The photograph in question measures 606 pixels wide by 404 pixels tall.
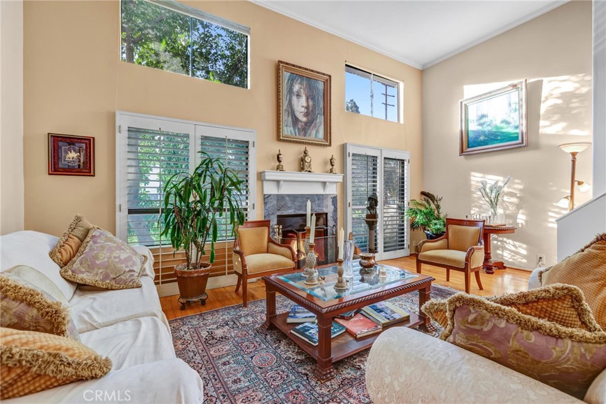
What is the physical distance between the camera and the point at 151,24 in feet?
10.6

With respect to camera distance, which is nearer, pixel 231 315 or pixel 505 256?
pixel 231 315

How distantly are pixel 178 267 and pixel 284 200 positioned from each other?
5.55 feet

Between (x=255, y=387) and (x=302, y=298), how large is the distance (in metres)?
0.57

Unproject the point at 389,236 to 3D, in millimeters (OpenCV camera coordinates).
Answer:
(1608, 647, 4945)

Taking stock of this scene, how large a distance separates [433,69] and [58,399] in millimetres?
6593

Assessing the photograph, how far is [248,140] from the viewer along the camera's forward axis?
3.63 metres

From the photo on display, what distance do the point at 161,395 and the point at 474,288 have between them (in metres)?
3.65

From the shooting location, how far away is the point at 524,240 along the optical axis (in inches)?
161

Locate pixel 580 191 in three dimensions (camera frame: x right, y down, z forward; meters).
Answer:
(3.66, -0.14, 3.50)

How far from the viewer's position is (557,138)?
3779mm

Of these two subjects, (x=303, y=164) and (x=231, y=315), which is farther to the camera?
(x=303, y=164)

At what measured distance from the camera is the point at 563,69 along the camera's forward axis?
372 centimetres

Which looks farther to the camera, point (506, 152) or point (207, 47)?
point (506, 152)

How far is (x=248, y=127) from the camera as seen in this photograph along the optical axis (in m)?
3.67

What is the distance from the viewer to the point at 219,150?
343 centimetres

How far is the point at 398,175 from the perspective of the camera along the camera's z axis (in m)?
5.16

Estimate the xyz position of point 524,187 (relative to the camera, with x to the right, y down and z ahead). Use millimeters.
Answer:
(3429, -224, 4098)

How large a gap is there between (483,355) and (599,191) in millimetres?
2675

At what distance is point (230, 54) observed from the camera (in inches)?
145

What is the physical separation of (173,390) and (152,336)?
0.75 m

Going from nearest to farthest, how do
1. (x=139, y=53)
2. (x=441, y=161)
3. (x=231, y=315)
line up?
(x=231, y=315), (x=139, y=53), (x=441, y=161)

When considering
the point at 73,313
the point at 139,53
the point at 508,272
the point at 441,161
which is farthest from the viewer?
the point at 441,161
